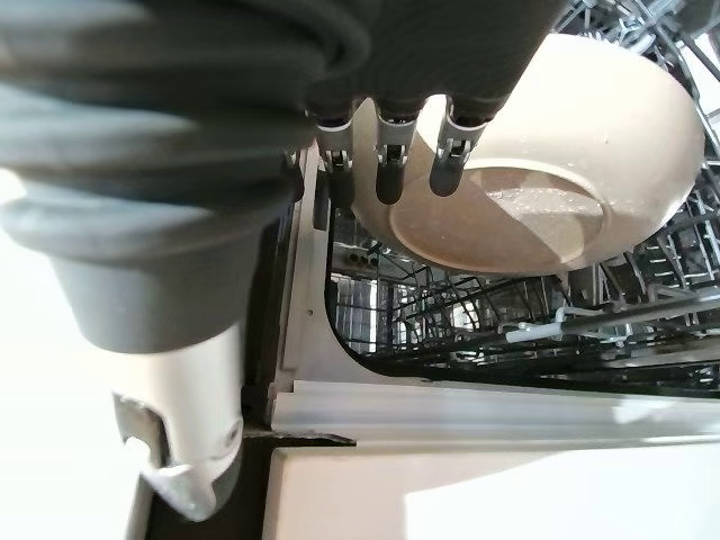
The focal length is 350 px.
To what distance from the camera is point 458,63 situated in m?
0.069

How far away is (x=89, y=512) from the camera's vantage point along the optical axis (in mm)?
109

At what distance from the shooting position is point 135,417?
7.0cm

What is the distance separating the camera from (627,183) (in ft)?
0.637

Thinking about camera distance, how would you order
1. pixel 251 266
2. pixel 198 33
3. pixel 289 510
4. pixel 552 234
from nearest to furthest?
pixel 198 33, pixel 251 266, pixel 289 510, pixel 552 234

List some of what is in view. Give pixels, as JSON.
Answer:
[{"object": "bowl", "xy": [563, 168]}, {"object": "dishwasher", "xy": [484, 322]}]

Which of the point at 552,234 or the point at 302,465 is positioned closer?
the point at 302,465

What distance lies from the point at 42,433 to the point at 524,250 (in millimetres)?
286

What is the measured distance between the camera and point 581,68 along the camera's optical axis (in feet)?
0.546

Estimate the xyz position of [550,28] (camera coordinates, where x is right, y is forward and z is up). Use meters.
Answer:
(0.038, 0.065, 0.048)

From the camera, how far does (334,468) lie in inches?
4.32

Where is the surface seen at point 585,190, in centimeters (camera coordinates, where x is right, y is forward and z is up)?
(13.6, 20.0, 5.4)

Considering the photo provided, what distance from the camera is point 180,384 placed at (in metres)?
0.068

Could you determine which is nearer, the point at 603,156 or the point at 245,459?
the point at 245,459

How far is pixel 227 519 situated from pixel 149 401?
0.068m

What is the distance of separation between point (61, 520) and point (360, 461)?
0.093 metres

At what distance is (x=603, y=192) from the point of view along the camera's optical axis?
0.199 m
